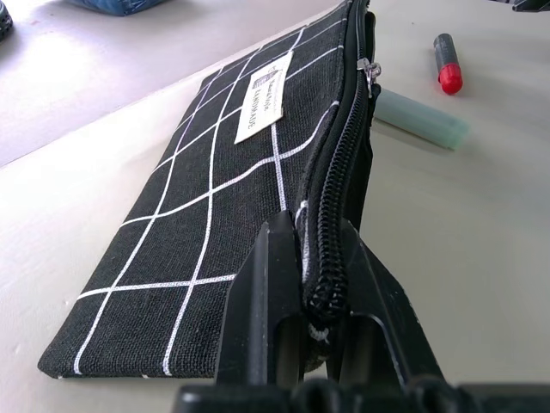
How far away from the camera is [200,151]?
177mm

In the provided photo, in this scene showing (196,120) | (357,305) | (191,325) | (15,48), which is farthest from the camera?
(15,48)

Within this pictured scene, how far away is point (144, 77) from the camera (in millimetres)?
297

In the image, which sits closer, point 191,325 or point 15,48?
point 191,325

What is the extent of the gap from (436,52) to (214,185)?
282mm

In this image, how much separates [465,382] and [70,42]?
0.424m

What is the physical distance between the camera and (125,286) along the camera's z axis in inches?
5.59

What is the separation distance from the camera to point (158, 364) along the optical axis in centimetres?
10.9

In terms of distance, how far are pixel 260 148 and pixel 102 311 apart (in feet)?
0.307

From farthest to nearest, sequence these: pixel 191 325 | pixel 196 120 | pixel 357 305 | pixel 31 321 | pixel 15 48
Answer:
pixel 15 48
pixel 196 120
pixel 31 321
pixel 191 325
pixel 357 305

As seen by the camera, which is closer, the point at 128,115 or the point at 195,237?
the point at 195,237

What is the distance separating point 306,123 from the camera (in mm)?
128

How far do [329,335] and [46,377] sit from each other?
0.415 ft

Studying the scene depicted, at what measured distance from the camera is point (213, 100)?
0.700ft

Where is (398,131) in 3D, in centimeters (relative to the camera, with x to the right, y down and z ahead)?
(8.9, -5.5, 24.4)

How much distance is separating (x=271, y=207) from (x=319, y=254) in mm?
51

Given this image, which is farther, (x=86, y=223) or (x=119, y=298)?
(x=86, y=223)

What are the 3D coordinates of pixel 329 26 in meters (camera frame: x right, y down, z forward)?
(0.027, -0.089, 0.165)

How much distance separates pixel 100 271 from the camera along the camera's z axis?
6.25 inches

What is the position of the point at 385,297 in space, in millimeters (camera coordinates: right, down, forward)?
(21, 17, 65)

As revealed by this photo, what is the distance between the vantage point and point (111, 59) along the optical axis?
12.48 inches

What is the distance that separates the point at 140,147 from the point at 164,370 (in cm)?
16.6

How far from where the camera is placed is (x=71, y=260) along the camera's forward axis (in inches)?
6.63
